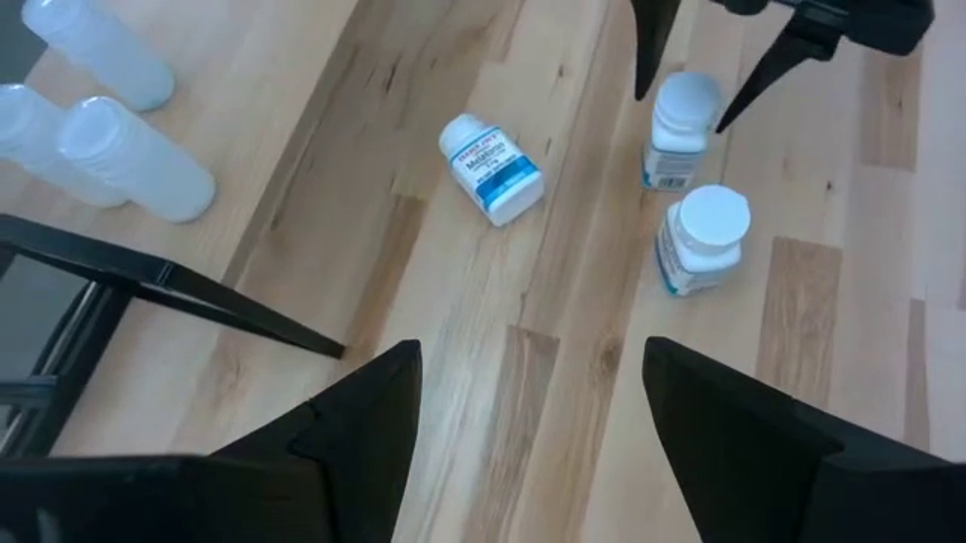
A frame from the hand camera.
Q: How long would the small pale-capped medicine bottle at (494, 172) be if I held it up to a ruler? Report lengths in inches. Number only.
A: 3.6
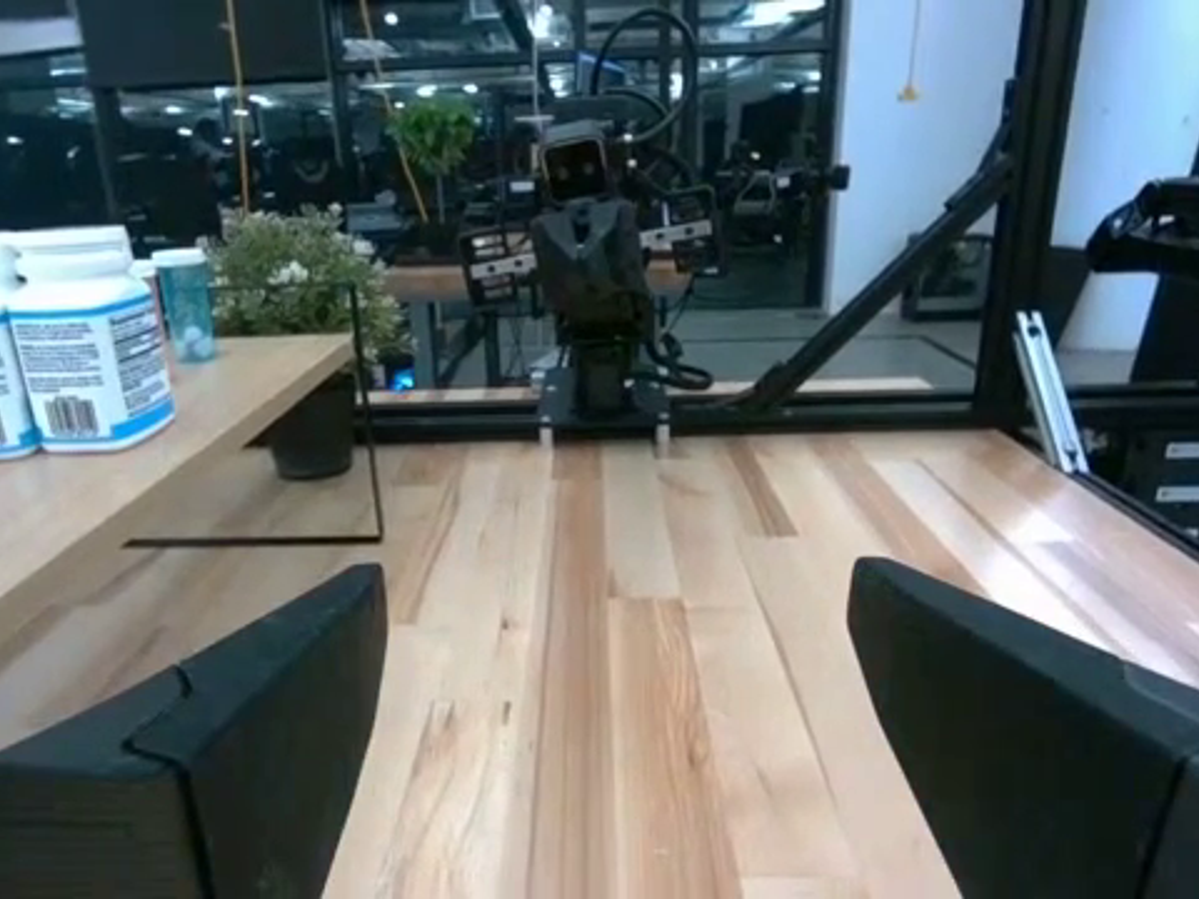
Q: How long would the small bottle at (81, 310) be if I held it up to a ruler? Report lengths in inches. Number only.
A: 3.3
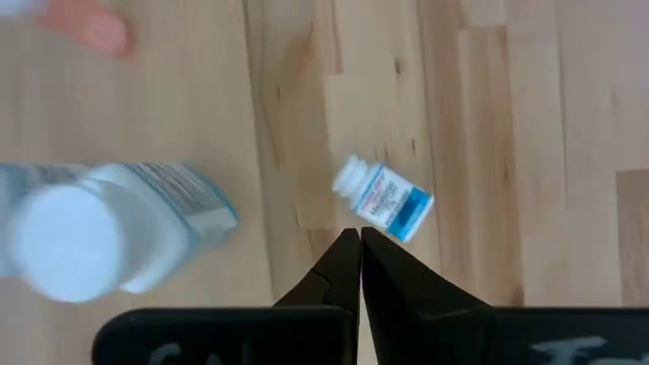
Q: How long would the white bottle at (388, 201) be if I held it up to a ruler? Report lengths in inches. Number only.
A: 3.3
